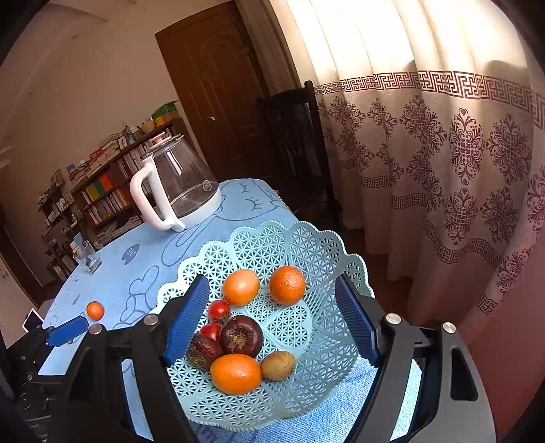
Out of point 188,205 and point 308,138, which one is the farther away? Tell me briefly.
Ranking point 188,205 and point 308,138 by depth, the farther comes out as point 308,138.

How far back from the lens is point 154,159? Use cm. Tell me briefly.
From where the picture was taken, point 154,159 is about 35.6 cm away.

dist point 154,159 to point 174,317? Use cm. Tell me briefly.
Measured in 3D, the distance from point 154,159 to point 174,317 is 37.6 cm.

